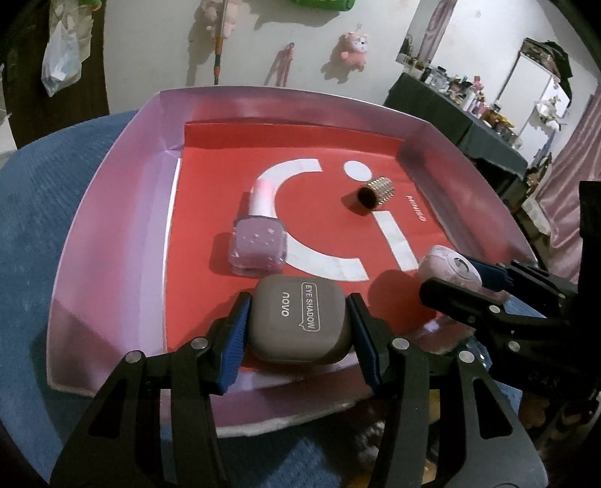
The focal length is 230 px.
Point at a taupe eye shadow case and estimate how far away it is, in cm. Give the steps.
Location: (299, 319)
Edge pixels: (248, 319), (349, 319)
Size in the image = 349 - 248 = 101 px
Real size ≈ 4.7 cm
Depth = focal length * real size / size in the image = 230 * 4.7 / 101 = 10.7 cm
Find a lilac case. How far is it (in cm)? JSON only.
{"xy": [447, 268], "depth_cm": 12.1}
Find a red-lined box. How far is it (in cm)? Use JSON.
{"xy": [113, 210], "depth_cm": 9.7}
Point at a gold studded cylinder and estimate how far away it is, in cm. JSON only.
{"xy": [376, 192], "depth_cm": 19.0}
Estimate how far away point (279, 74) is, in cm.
107.4
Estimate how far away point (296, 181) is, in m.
0.209
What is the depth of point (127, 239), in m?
0.113
